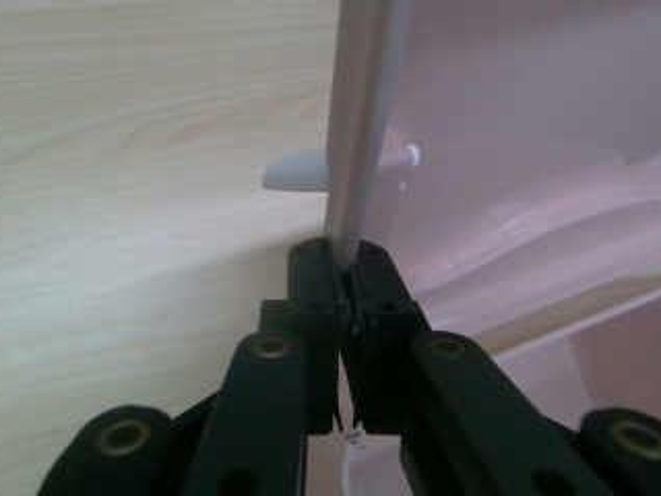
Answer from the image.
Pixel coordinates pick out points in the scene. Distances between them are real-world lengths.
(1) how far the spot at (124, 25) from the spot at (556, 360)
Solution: 37.0 cm.
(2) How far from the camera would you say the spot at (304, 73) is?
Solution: 30.6 cm.
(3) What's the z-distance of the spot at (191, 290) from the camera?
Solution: 26.5 cm.
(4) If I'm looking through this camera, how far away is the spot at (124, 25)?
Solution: 27.3 cm.
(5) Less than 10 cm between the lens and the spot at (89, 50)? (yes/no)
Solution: No.
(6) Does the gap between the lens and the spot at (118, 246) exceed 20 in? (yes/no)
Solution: No.
